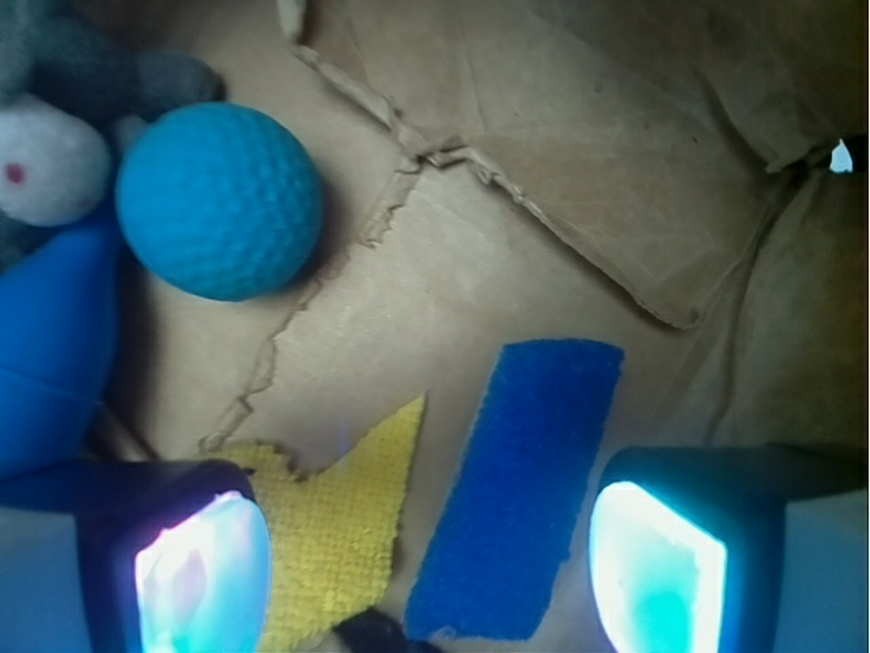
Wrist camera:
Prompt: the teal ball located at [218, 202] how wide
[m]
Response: I'd say 0.04m.

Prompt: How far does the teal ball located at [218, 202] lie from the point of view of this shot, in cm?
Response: Somewhere near 8cm.

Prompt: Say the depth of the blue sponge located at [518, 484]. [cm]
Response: The depth is 9cm.

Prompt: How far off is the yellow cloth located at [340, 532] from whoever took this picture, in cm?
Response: About 10cm.

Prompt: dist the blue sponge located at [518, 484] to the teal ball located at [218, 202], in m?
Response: Estimated: 0.08m.

